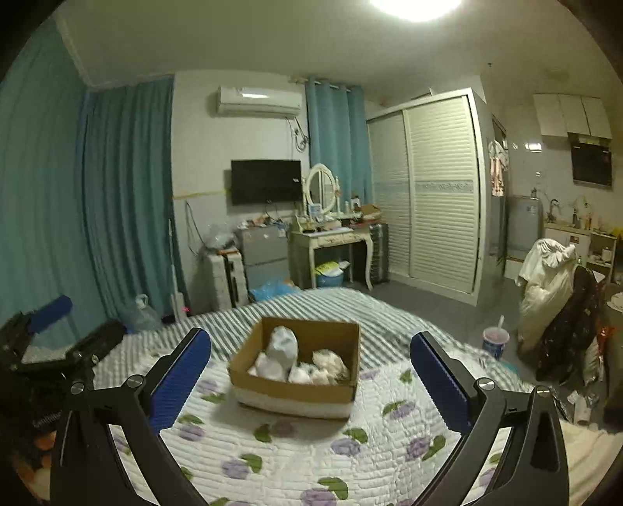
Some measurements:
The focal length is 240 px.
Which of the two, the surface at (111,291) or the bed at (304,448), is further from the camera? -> the surface at (111,291)
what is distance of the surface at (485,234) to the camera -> 1.75 m
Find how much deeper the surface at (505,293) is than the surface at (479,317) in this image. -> 0.33 m
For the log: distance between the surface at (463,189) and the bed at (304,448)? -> 2.29 m
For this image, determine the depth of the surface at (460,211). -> 1.90 m
